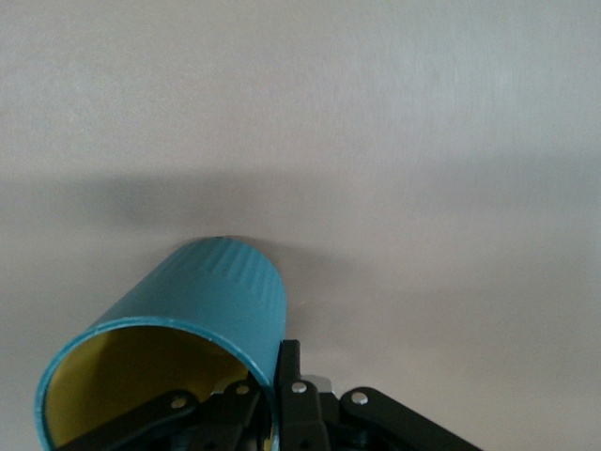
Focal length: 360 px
Query: What's the z-distance of the cup seen at column 202, row 301 from the camera? In metres, please.
Result: approximately 0.126 m
Query: Tell me the distance between the camera and the surface at column 40, row 37. In metres, please.
Result: approximately 0.183 m
Query: I'd like to know which is nearer the camera: the surface at column 545, row 430 or the surface at column 377, row 416.
Result: the surface at column 377, row 416
Query: Work out how far the surface at column 339, row 138 is from the camera's viewpoint. In metres, please.
Result: approximately 0.196 m
Query: From the camera, how far is the surface at column 581, row 179? In metres, please.
Result: approximately 0.202 m
Query: Find the distance between the surface at column 316, row 276 and the camera. In metres, please.
Result: approximately 0.214 m
Query: Could you tell me how far apart the surface at column 377, row 416 and the cup seen at column 202, row 301 really are? In metres, please.
Result: approximately 0.067 m
